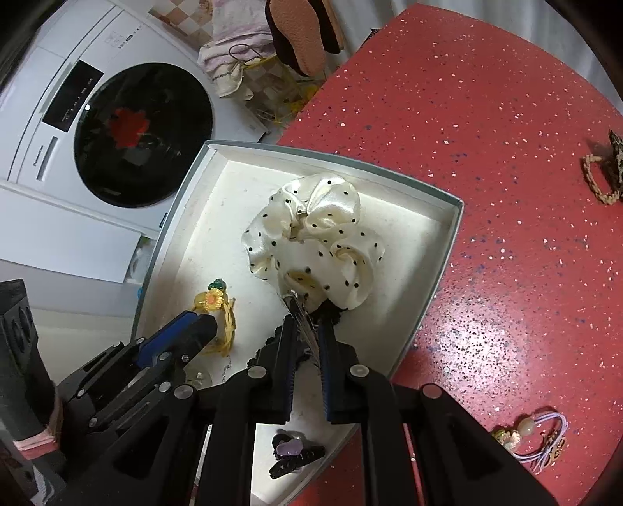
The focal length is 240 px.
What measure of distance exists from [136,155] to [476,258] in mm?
835

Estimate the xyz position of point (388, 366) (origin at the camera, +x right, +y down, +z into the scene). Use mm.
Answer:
(49, 59, 129)

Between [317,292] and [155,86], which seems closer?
[317,292]

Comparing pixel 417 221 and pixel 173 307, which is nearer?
pixel 417 221

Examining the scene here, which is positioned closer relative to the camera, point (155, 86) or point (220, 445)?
point (220, 445)

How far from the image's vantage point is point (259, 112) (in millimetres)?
876

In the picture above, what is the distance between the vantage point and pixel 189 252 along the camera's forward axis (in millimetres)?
213

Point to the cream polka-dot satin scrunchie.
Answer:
(315, 241)

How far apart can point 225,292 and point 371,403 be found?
0.485 ft

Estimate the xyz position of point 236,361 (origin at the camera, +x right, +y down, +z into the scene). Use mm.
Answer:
(-53, 73, 170)

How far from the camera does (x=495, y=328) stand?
0.11 metres

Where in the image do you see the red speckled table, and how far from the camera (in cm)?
(487, 136), 12.2 cm

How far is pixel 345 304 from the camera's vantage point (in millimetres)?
120

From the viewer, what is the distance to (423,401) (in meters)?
0.06

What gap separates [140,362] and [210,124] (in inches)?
32.78

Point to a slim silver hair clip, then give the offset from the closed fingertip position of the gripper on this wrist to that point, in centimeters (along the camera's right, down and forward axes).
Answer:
[302,311], offset (-0.3, -1.2, -0.3)

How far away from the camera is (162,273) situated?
202mm

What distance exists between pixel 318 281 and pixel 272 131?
1040mm

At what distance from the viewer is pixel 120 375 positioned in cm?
11.2

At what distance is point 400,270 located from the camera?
0.14m
